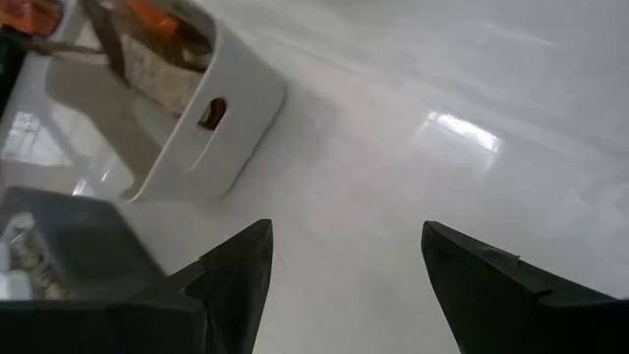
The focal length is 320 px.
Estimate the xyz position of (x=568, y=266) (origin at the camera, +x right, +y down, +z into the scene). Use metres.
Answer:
(0.128, 0.045, 0.162)

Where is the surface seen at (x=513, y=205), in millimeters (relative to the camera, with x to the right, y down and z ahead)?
(108, 14, 177)

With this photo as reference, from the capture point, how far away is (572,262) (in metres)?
0.162

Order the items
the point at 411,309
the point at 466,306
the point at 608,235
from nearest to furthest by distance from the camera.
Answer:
the point at 466,306 < the point at 608,235 < the point at 411,309

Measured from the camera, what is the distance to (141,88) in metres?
0.179

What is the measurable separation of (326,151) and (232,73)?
0.277ft

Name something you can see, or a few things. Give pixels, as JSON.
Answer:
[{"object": "clear tray", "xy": [177, 118]}]

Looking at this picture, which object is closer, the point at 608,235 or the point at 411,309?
the point at 608,235

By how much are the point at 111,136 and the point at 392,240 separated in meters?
0.262

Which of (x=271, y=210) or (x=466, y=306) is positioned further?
(x=271, y=210)

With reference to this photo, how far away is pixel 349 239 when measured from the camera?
220mm

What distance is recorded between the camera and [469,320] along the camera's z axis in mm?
79

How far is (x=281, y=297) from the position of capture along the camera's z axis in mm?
240

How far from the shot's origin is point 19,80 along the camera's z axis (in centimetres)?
52.6

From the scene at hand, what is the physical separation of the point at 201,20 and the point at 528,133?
220 mm

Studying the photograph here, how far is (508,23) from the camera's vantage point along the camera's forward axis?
18.9 cm

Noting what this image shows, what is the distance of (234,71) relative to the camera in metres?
0.202

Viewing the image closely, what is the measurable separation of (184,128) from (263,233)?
131 millimetres
